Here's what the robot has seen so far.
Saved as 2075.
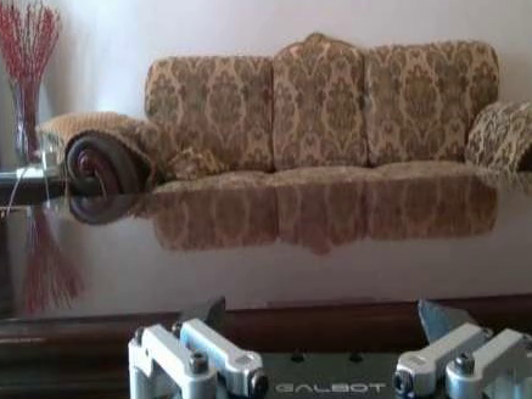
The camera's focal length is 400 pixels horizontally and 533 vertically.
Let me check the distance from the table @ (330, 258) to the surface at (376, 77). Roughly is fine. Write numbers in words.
one hundred seventy-six centimetres
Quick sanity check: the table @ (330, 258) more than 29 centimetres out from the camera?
yep
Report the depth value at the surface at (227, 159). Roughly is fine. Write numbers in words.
two hundred twenty-eight centimetres
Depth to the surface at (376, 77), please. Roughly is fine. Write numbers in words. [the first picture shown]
two hundred twenty-one centimetres
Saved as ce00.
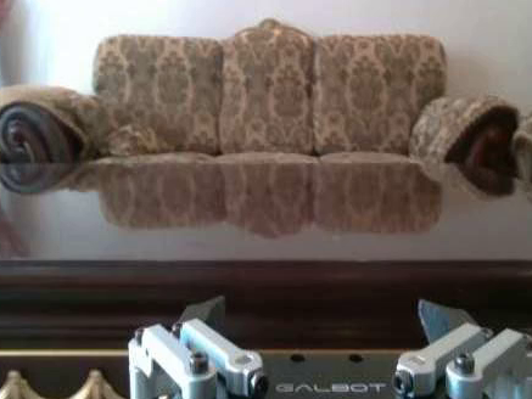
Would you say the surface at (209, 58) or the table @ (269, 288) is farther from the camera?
the surface at (209, 58)
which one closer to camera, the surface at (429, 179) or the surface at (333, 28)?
the surface at (429, 179)
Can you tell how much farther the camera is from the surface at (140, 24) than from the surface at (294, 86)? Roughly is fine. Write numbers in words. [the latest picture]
thirty-five centimetres
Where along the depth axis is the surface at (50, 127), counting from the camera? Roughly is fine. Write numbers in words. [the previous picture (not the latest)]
two hundred twenty-nine centimetres
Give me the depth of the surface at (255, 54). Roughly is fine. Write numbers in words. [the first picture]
two hundred fifty-seven centimetres
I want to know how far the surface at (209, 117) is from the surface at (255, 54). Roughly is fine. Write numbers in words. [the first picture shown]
fifty-one centimetres
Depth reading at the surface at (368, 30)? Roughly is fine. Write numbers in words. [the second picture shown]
two hundred forty-eight centimetres
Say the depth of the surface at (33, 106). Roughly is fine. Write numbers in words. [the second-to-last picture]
two hundred sixty centimetres
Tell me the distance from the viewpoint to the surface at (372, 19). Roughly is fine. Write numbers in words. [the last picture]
two hundred forty-seven centimetres
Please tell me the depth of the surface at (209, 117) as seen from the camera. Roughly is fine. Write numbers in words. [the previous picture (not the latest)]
two hundred thirty centimetres
